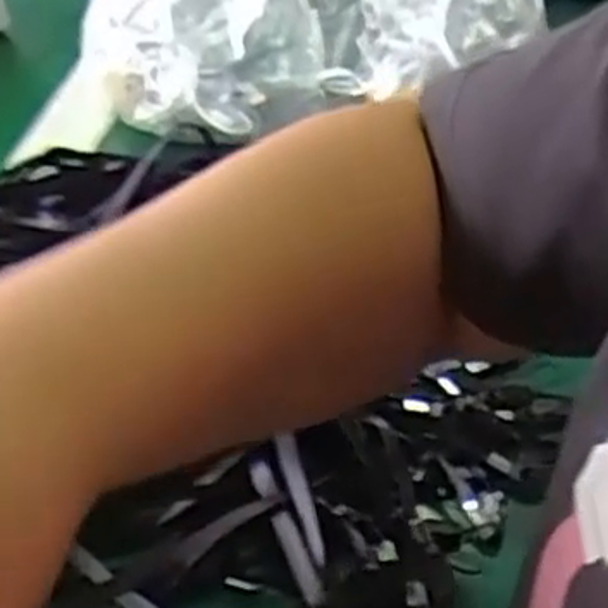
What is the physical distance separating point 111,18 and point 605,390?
50.1 centimetres

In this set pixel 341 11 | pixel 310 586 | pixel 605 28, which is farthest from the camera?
pixel 341 11

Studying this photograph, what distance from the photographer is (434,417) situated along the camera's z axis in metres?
0.499

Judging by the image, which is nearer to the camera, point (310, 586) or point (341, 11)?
point (310, 586)

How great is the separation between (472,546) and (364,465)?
0.189 feet

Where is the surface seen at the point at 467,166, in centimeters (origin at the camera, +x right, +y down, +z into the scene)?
(4.9, -4.1, 32.8)

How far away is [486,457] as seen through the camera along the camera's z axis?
48.6 centimetres

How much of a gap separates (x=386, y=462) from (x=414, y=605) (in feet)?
0.225

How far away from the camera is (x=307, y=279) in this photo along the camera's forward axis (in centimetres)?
30.6

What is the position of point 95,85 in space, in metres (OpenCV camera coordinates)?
(-0.121, -0.127, 0.662)

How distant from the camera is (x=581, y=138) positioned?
29.3cm

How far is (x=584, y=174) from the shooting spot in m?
0.292

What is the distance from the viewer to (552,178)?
30.1cm

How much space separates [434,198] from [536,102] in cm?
4.2

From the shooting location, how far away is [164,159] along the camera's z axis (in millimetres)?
608

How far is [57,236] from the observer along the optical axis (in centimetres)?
56.9

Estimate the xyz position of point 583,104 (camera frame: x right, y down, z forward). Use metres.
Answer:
(0.074, -0.053, 0.293)

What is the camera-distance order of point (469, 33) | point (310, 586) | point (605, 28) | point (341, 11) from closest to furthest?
point (605, 28)
point (310, 586)
point (469, 33)
point (341, 11)

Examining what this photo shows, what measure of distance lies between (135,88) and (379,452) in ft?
0.950

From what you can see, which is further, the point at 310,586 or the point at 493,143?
the point at 310,586

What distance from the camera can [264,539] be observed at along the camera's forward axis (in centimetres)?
43.7

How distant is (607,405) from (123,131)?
44.7 cm
